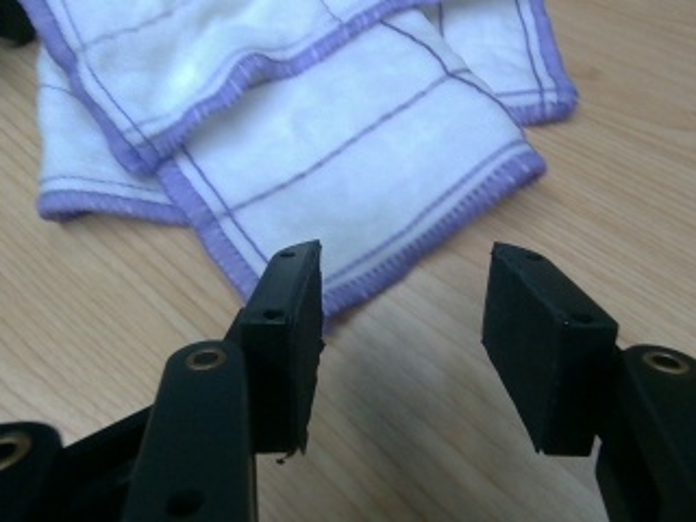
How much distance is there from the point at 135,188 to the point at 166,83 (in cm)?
3.5

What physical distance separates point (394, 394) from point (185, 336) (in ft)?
0.185

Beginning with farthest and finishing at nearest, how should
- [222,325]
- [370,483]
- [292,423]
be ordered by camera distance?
1. [222,325]
2. [370,483]
3. [292,423]

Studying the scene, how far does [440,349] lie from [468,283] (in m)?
0.022

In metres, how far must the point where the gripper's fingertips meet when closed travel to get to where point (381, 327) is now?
0.017

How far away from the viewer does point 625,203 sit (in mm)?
145

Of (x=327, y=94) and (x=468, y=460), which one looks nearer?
(x=468, y=460)

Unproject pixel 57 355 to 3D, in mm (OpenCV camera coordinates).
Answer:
(-75, 25, 123)

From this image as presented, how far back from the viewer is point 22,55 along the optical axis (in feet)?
0.634

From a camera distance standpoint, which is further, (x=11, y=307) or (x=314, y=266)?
(x=11, y=307)

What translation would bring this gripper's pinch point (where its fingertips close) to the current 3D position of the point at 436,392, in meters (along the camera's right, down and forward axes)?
(0.010, 0.026, 0.003)

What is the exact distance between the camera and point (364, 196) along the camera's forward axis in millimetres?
139

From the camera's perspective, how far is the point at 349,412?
11.3 cm

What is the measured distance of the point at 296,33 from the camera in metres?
0.163

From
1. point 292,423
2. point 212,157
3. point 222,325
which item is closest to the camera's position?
point 292,423

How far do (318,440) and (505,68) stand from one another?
0.474 ft

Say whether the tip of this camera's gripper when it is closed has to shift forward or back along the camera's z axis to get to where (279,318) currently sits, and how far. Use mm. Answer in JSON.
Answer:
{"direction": "back", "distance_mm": 40}

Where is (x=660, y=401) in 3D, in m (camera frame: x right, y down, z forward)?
(0.038, 0.017, 0.056)

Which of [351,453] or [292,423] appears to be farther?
[351,453]

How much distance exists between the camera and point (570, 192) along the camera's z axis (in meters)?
0.148

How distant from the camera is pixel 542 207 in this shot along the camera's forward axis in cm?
14.5

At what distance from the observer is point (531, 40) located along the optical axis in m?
0.182

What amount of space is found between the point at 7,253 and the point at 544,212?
16.2 centimetres

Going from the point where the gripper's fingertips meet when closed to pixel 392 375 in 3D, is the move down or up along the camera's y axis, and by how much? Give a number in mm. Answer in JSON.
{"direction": "down", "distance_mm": 22}

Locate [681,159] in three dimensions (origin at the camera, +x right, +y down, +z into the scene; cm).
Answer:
(11.2, -3.4, 15.5)

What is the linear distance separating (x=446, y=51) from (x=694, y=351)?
11.6cm

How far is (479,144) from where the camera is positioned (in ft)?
0.444
